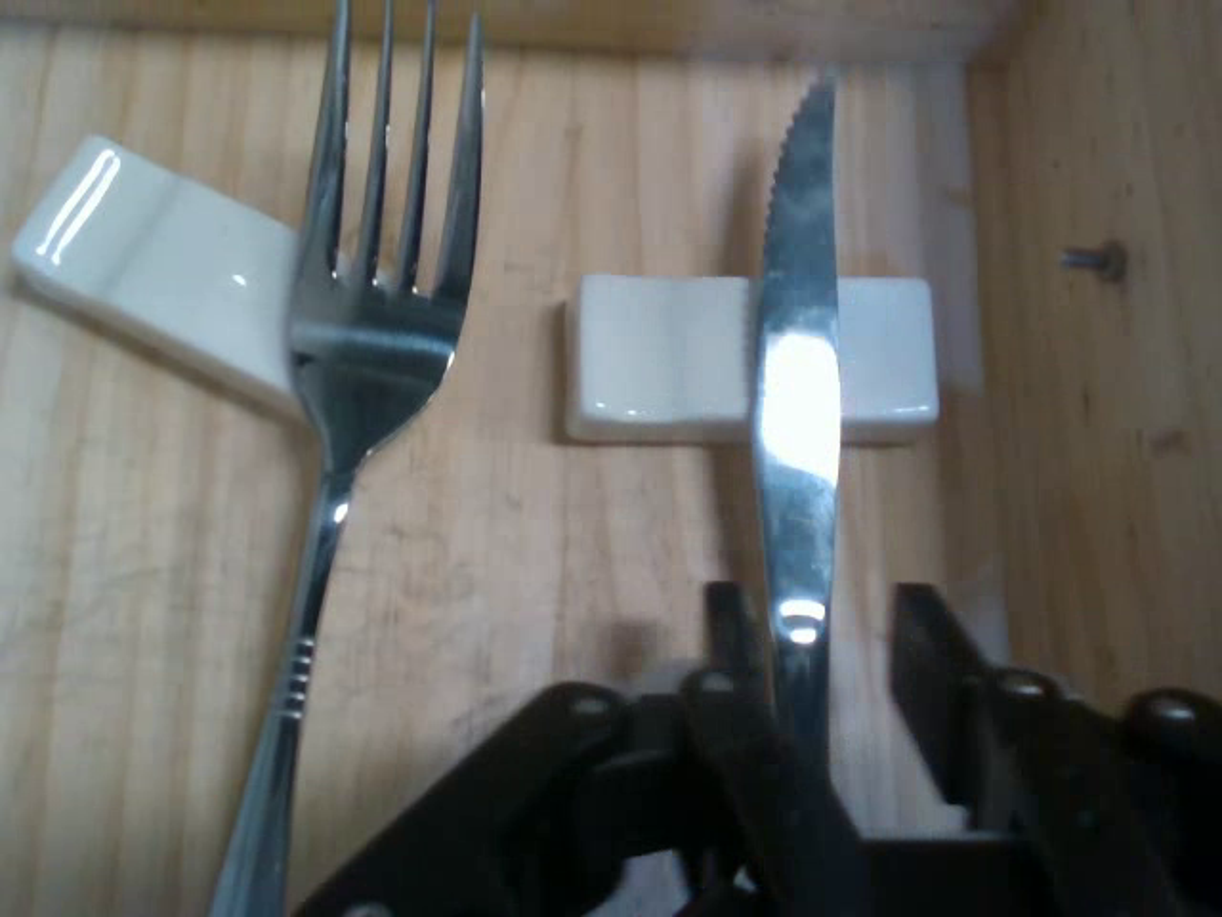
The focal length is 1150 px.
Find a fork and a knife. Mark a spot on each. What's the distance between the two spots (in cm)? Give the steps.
Fork: pixel (371, 342), depth ≈ 22.0 cm
Knife: pixel (795, 411), depth ≈ 22.9 cm
Offset in the image plane ≈ 8.3 cm
Depth offset = 22.9 - 22.0 = 0.9 cm
Total distance = √(offset in the image plane² + depth offset²) = √(8.3² + 0.9²) = 8.3 cm
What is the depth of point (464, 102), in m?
0.23
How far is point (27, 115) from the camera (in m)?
0.25
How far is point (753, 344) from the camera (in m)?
0.23
